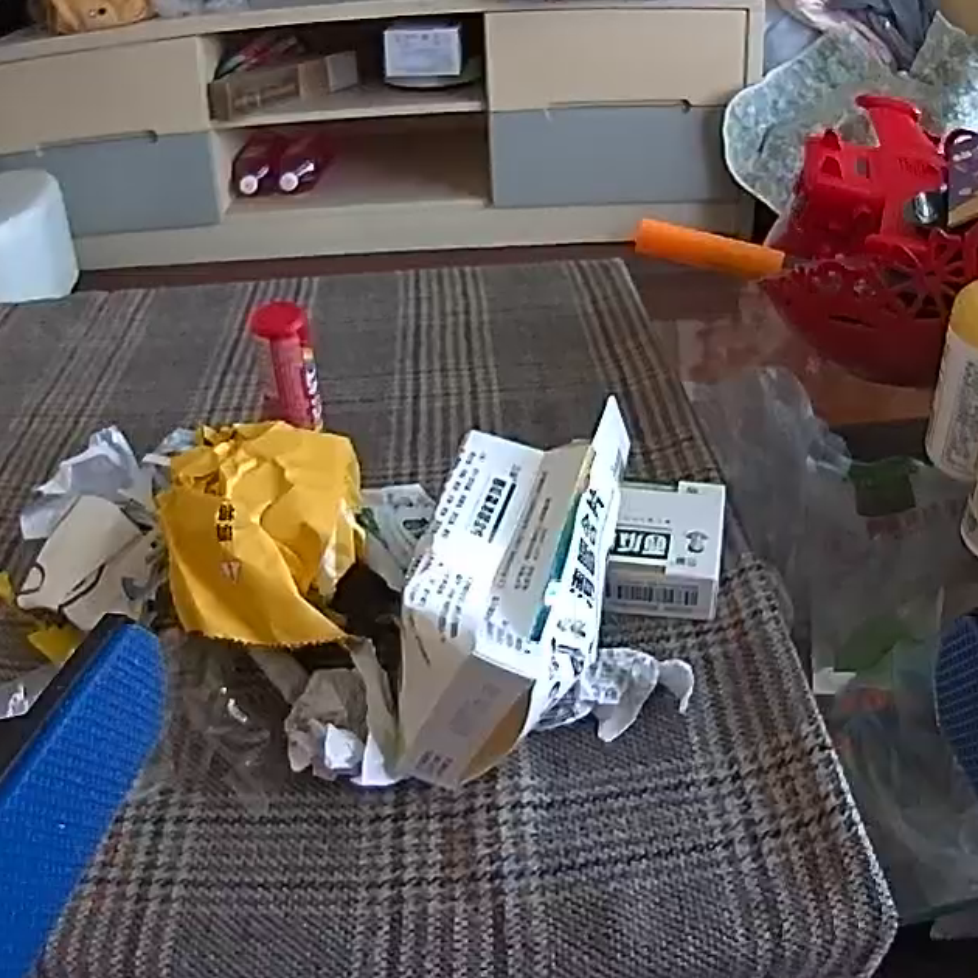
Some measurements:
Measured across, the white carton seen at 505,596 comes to 7.0 cm.
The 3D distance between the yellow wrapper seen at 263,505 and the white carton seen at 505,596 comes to 9.5 cm.
